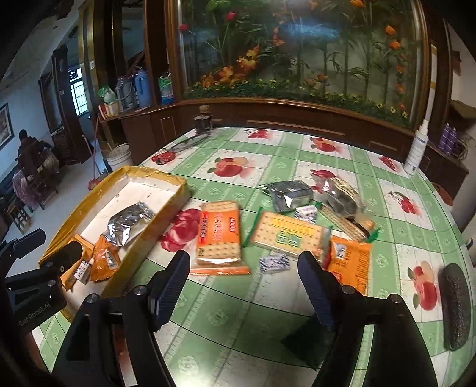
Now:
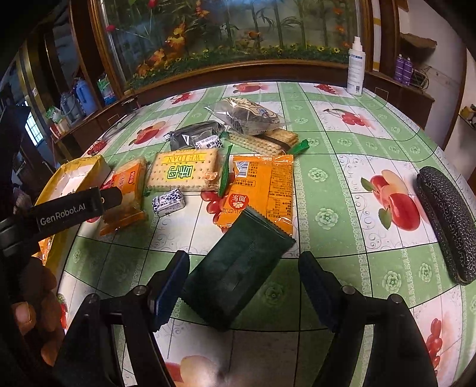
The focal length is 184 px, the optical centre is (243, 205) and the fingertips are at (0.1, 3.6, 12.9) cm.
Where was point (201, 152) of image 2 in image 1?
[310, 226]
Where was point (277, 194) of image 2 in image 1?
[359, 276]
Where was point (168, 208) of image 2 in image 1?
[275, 270]
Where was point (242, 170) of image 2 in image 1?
[339, 252]
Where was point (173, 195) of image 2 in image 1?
[283, 261]
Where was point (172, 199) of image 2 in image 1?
[282, 264]
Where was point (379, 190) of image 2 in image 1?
[417, 279]
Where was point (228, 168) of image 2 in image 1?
[327, 245]
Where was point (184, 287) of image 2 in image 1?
[293, 340]
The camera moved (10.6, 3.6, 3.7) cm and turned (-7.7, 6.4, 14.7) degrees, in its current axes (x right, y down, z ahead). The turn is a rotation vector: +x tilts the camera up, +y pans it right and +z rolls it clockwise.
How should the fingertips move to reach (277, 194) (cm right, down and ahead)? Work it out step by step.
Match in image 1: (359, 276)
Lens distortion: too large to triangulate
Depth by eye ~ 16.8 cm
Right of the camera = (x - centre x) * depth / focal length = (277 - 243) * 16.8 / 184 = 3.1 cm
Down from the camera = (y - centre y) * depth / focal length = (194 - 205) * 16.8 / 184 = -1.0 cm
Offset = (right, down, depth) - fingertips = (3.1, -1.0, 16.8) - (0.1, 3.6, 12.9) = (3.0, -4.6, 3.9) cm
Between the fingers? no
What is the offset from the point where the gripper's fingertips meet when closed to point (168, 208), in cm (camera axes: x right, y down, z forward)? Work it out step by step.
Match in image 1: (275, 270)
Lens distortion: too large to triangulate
Depth by eye ~ 17.7 cm
Right of the camera ~ -7.7 cm
Down from the camera ~ 0.4 cm
Offset = (right, down, depth) - fingertips = (-7.7, 0.4, 17.7) - (0.1, 3.6, 12.9) = (-7.8, -3.2, 4.8) cm
Between the fingers? no
